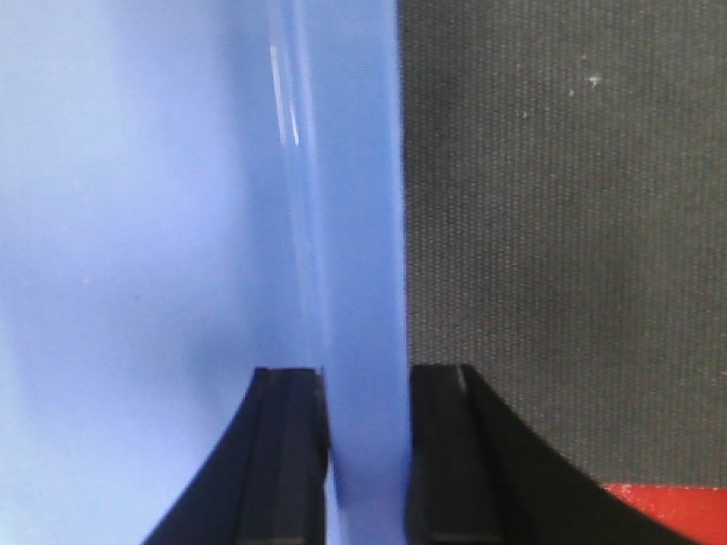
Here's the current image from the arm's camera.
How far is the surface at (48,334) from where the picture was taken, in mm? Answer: Roughly 158mm.
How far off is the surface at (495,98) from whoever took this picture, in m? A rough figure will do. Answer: Roughly 0.19m.
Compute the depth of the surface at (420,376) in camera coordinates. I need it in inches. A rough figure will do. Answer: Roughly 4in.
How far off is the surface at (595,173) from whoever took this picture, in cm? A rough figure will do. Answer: Roughly 20cm.
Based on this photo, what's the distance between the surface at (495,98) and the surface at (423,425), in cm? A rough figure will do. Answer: Roughly 13cm.
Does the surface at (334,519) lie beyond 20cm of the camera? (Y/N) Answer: N.
